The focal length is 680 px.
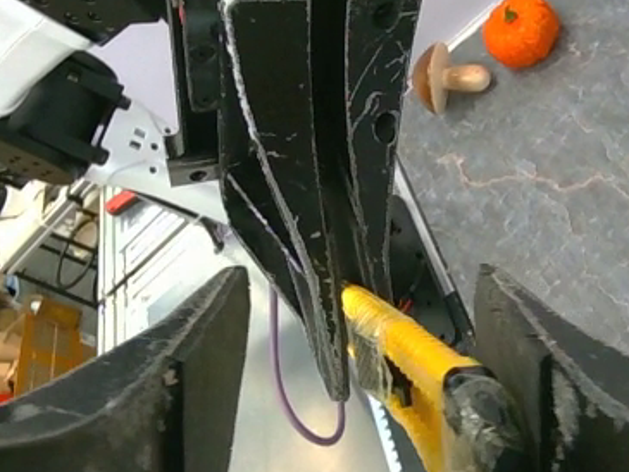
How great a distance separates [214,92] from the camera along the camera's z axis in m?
0.20

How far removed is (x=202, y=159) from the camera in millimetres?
233

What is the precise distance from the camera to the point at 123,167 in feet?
1.68

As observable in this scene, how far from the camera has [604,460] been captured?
0.06 meters

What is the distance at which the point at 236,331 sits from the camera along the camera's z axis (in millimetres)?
129

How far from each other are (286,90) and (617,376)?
0.380 feet

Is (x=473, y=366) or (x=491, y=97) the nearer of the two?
(x=473, y=366)

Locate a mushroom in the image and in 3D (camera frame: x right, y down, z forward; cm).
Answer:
[442, 80], at (14.1, -17.2, 72.7)

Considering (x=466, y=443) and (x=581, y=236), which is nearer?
(x=466, y=443)

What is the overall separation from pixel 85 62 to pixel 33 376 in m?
2.28

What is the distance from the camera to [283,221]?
0.21 metres

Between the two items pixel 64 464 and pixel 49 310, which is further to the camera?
pixel 49 310

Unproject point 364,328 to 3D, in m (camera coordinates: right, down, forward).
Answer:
(0.013, 0.024, 0.177)

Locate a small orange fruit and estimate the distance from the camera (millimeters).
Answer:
[523, 28], 656 millimeters

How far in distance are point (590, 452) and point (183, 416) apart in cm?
5.2

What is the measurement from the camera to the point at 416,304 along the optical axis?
26.10 inches

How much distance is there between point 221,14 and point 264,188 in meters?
0.07

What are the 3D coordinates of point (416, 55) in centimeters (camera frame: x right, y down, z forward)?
(13.4, -23.6, 86.5)

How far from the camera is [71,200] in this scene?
4.493 feet
